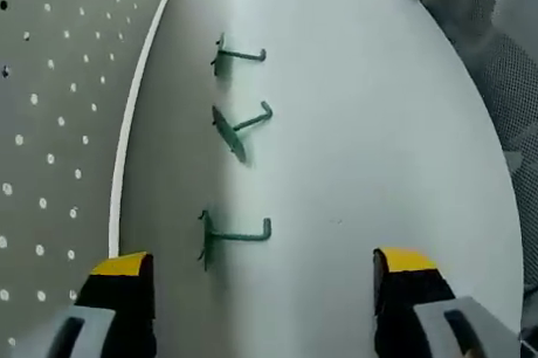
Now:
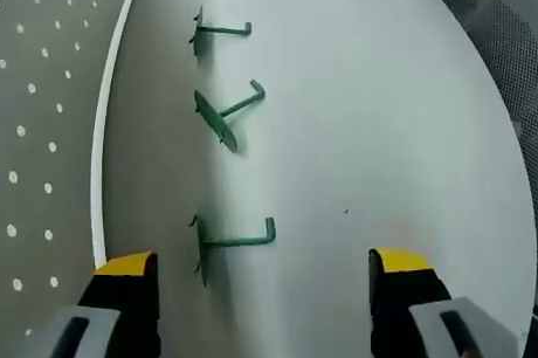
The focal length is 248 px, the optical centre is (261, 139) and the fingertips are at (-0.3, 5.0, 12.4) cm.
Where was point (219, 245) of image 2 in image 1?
[222, 237]
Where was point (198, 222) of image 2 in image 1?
[206, 216]
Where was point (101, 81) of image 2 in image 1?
[127, 96]
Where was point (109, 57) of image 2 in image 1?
[136, 75]
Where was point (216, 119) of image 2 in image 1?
[229, 132]
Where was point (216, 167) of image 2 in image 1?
[226, 174]
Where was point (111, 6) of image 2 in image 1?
[140, 25]
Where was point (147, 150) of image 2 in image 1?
[166, 154]
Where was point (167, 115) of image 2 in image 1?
[186, 124]
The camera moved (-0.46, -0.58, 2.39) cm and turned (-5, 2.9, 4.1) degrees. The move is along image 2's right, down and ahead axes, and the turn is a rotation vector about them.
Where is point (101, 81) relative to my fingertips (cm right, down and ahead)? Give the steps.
In image 1: (127, 96)
Lens distortion: too large to triangulate
Depth by eye: about 16.7 cm
Right of the camera: about -13.1 cm
Down from the camera: about -4.7 cm
Offset = (right, down, depth) - fingertips = (-13.1, -4.7, 16.7) - (-0.3, 5.0, 12.4) = (-12.8, -9.7, 4.3) cm
Would the fingertips close on that exact spot? no
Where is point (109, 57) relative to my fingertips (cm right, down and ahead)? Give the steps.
In image 1: (136, 75)
Lens distortion: too large to triangulate
Depth by eye: about 17.9 cm
Right of the camera: about -13.4 cm
Down from the camera: about -7.1 cm
Offset = (right, down, depth) - fingertips = (-13.4, -7.1, 17.9) - (-0.3, 5.0, 12.4) = (-13.1, -12.1, 5.5) cm
Would the fingertips close on that exact spot? no
